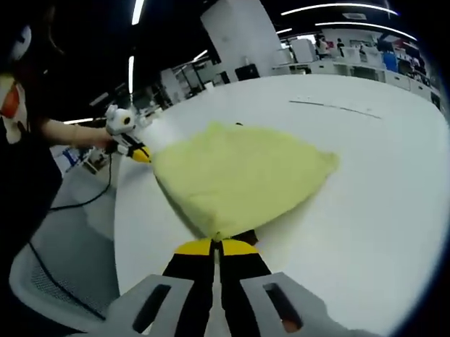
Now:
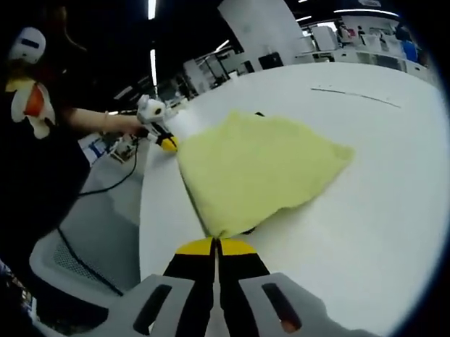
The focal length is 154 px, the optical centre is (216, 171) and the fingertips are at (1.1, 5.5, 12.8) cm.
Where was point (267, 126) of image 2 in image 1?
[250, 135]
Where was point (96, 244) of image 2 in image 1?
[71, 263]
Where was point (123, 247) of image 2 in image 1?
[98, 265]
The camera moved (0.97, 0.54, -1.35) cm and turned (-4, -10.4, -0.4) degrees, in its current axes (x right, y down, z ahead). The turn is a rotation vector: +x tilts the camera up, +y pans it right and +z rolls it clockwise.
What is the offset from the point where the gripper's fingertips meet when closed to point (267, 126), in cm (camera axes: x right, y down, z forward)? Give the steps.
In image 1: (250, 135)
Lens distortion: too large to triangulate
Estimated depth ≈ 27.0 cm
Right of the camera ≈ 9.4 cm
Down from the camera ≈ -8.5 cm
From the fingertips = (right, down, depth) - fingertips = (9.4, -8.5, 27.0) - (1.1, 5.5, 12.8) = (8.3, -14.0, 14.2) cm
Between the fingers? no
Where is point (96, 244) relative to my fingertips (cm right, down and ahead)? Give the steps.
In image 1: (71, 263)
Lens distortion: too large to triangulate
Estimated depth ≈ 18.3 cm
Right of the camera ≈ -21.0 cm
Down from the camera ≈ 12.6 cm
From the fingertips = (right, down, depth) - fingertips = (-21.0, 12.6, 18.3) - (1.1, 5.5, 12.8) = (-22.1, 7.1, 5.5) cm
Between the fingers? no
